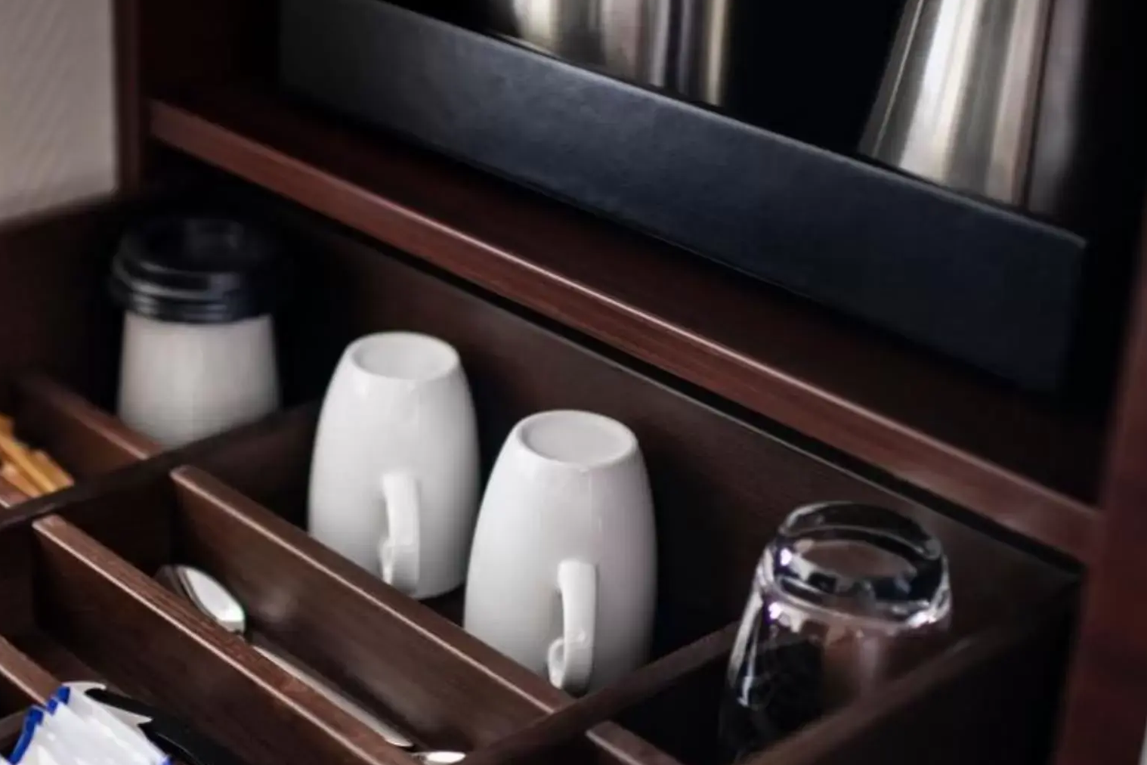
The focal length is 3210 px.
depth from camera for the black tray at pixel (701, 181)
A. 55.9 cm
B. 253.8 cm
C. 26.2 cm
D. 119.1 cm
D. 119.1 cm
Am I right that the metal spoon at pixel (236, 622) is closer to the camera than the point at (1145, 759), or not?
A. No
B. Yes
A. No
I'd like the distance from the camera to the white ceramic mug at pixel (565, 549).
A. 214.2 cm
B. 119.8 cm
B. 119.8 cm
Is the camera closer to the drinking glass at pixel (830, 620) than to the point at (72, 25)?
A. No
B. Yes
B. Yes
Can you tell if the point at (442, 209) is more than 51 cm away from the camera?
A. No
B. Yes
B. Yes
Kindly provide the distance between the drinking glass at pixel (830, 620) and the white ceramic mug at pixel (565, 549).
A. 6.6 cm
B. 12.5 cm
B. 12.5 cm
